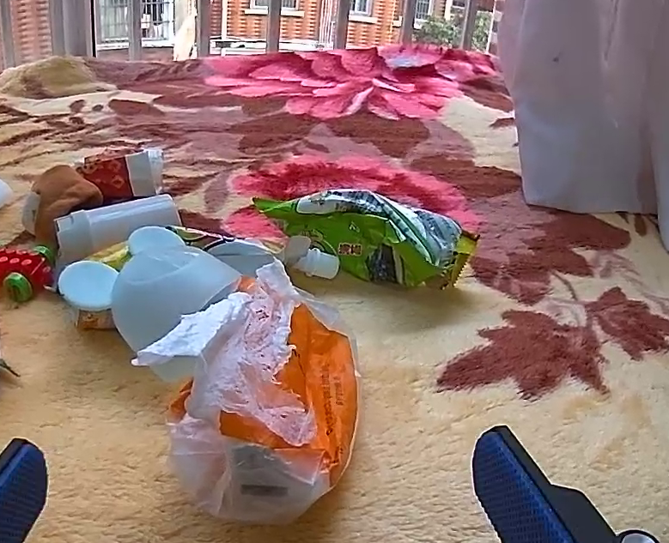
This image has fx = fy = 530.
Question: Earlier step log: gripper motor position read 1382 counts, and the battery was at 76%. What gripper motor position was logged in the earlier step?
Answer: 1382 counts

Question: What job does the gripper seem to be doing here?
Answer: Picking up scattered litter

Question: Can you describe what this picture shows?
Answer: A two-fingered gripper faces a pile of wrappers, plastic containers and other small items on a floral blanket, with a white curtain to the right and railings with a brick building behind.

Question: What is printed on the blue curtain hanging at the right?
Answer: The curtain is white, not blue, and looks plain.

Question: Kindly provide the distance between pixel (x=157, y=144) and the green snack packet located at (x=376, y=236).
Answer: approx. 0.269 m

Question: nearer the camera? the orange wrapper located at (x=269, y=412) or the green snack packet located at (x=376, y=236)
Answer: the orange wrapper

